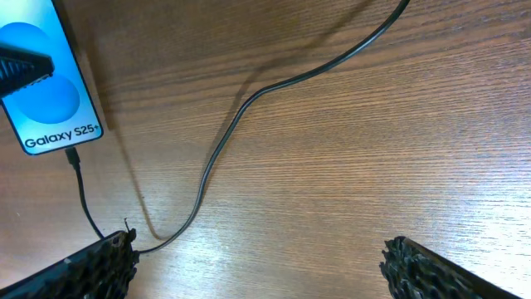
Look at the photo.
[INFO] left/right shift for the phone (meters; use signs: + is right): -0.226
